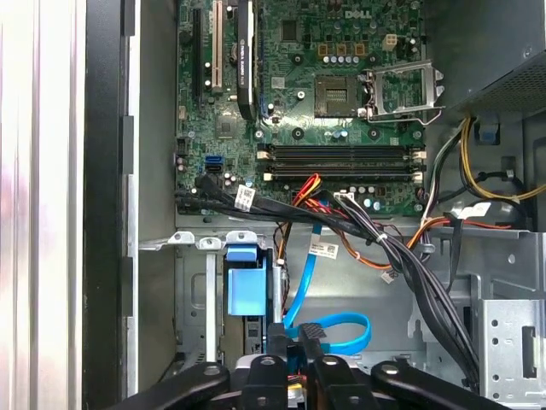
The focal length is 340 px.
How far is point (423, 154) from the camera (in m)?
0.32
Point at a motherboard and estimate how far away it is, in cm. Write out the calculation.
Location: (323, 94)
Edge pixels: (177, 108), (398, 108)
Apparent size = 398 - 177 = 221 px
Actual size ≈ 21.8 cm
Distance from the camera = focal length × actual size / apparent size = 340 × 21.8 / 221 = 33.5 cm
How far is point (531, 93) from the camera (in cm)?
26.2
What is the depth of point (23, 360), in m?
0.35
